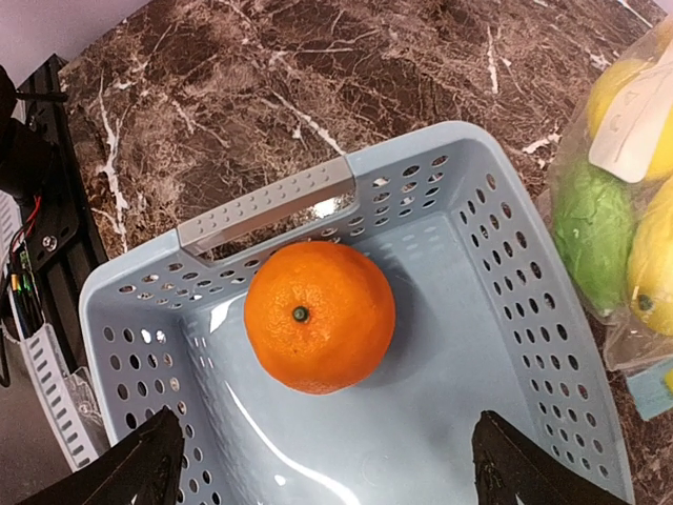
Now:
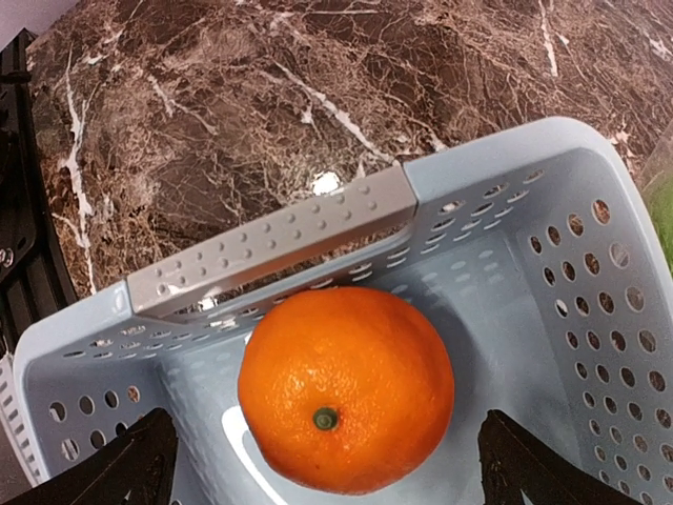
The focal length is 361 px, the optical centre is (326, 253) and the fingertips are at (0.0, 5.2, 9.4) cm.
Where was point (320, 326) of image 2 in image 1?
[297, 258]
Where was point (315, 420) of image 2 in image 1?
[294, 314]
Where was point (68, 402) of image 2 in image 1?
[116, 329]
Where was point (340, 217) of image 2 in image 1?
[307, 185]
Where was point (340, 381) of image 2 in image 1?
[310, 288]
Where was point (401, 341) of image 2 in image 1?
[351, 267]
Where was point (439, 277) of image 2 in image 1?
[393, 246]
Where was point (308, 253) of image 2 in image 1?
[290, 208]
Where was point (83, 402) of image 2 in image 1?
[126, 332]
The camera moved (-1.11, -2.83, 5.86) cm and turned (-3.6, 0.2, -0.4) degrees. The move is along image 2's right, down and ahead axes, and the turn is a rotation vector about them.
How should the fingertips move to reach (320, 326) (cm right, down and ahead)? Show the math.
Match in image 1: (297, 258)
Lens distortion: small
Without the rotation = (297, 258) rotated by (3.6, -0.2, 0.4) degrees = (296, 235)
Parallax in y = 235 - 326 = -91 px
Pixels from centre = 235 - 253 = -18 px
Depth = (focal length * move down - pixels from centre * move ahead) / parallax = (361 * (-2.83) - (-18) * 5.86) / (-91) = (-1021.63 - (-105.48)) / (-91) = -916.15 / (-91) = 10.1 cm
Right of the camera = (x - centre x) * depth / focal length = (320 - 326) * 10.1 / 361 = -0.2 cm
Down from the camera = (y - centre y) * depth / focal length = (326 - 253) * 10.1 / 361 = 2.0 cm
From the fingertips = (right, down, depth) - fingertips = (-0.2, 2.0, 10.1) - (0.0, 5.2, 9.4) = (-0.2, -3.2, 0.7) cm
Between the fingers? no
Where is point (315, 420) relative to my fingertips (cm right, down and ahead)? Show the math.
Match in image 1: (294, 314)
Lens distortion: too large to triangulate
Estimated depth ~ 8.8 cm
Right of the camera ~ -0.3 cm
Down from the camera ~ 4.4 cm
From the fingertips = (right, down, depth) - fingertips = (-0.3, 4.4, 8.8) - (0.0, 5.2, 9.4) = (-0.3, -0.8, -0.6) cm
Between the fingers? yes
